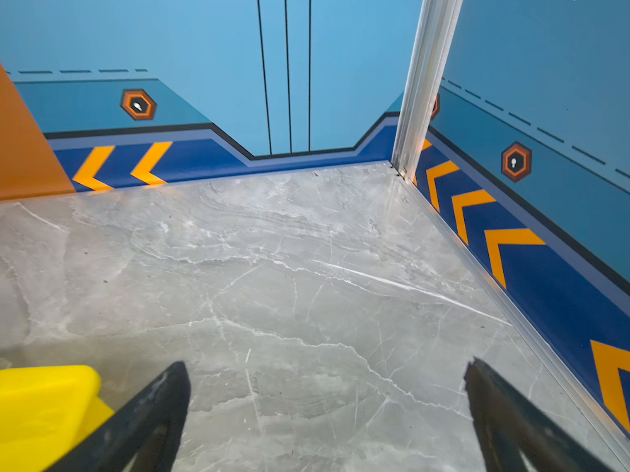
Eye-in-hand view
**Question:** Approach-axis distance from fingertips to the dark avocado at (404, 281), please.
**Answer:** I don't see the dark avocado anywhere in the frame.

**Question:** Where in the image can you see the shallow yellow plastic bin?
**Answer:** (15, 405)

